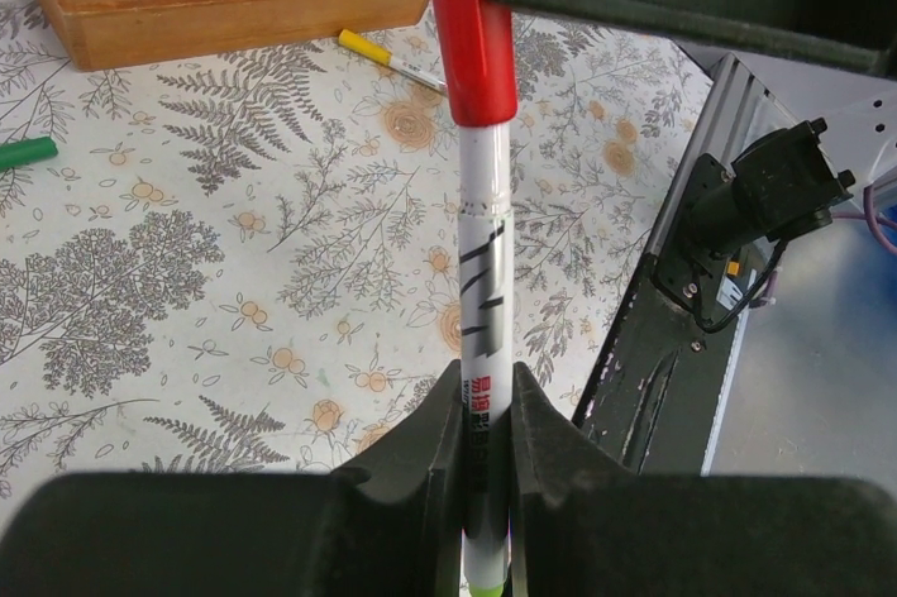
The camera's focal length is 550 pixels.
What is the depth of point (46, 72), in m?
0.33
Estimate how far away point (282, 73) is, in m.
0.40
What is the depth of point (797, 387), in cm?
55.5
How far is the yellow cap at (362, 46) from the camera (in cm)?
42.0
